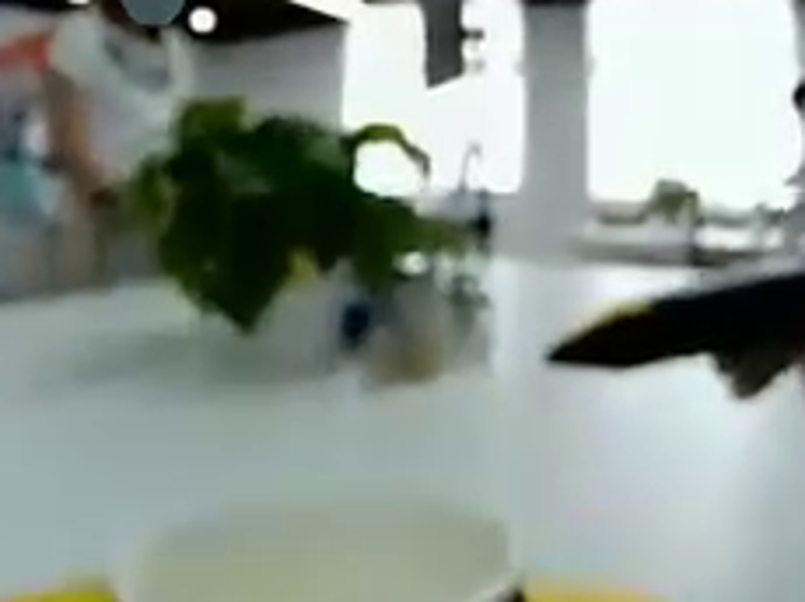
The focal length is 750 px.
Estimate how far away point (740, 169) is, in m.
4.75
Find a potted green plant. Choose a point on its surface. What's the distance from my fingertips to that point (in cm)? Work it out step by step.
Where the fingertips would meet: at (287, 557), depth ≈ 12.4 cm
Potted green plant: at (250, 204), depth ≈ 72.1 cm
Forward = object depth − fingertip depth = 72.1 − 12.4 = 59.7 cm
Right of the fingertips ≈ -4.7 cm
Down from the fingertips ≈ -11.3 cm
Straight-line distance = √(forward² + right² + down²) = √(59.7² + (-4.7)² + (-11.3)²) = 60.9 cm
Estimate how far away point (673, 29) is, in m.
4.93
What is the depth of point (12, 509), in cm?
44.5
